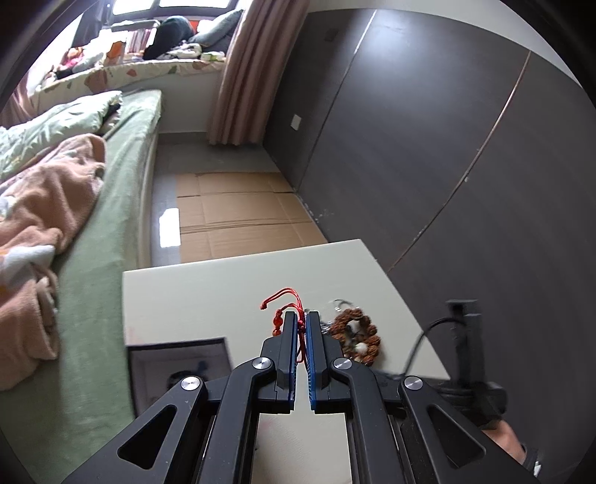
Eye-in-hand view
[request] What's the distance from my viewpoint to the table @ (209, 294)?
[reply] Approximately 30 centimeters.
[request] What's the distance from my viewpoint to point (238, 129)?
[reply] Approximately 139 centimeters.
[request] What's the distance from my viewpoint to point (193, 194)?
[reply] Approximately 110 centimeters.
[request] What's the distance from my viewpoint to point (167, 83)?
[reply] Approximately 99 centimeters.
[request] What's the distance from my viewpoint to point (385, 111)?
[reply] Approximately 71 centimeters.
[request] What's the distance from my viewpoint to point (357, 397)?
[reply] Approximately 6 centimeters.
